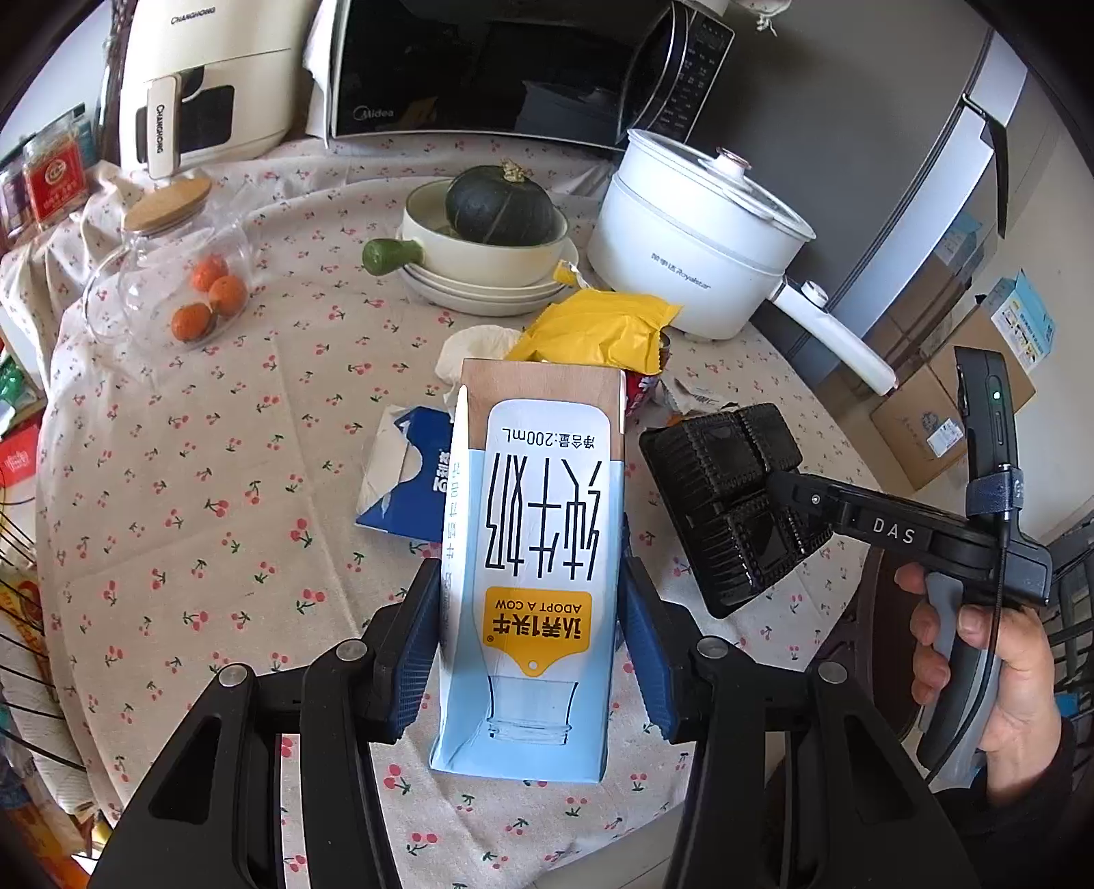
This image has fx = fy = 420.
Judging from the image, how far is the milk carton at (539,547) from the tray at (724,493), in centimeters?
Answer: Approx. 14 centimeters.
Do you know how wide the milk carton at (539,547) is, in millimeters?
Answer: Approx. 44 millimeters.
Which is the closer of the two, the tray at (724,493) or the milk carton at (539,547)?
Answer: The milk carton.
